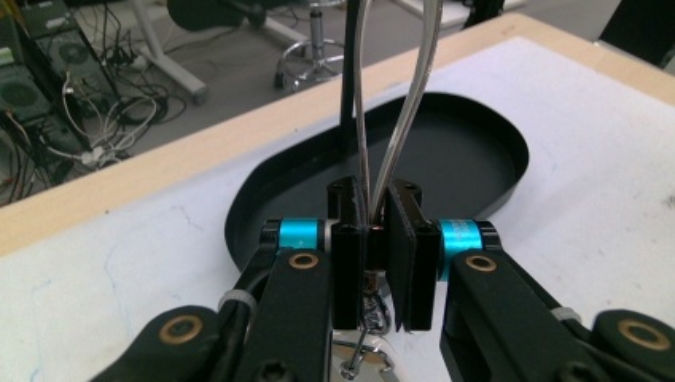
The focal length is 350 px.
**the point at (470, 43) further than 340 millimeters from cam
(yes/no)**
Yes.

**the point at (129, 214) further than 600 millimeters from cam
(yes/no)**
No.

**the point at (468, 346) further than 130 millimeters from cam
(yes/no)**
No.

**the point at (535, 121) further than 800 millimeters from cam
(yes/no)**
No.

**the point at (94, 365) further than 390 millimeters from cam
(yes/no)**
No.

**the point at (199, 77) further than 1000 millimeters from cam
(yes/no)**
Yes.

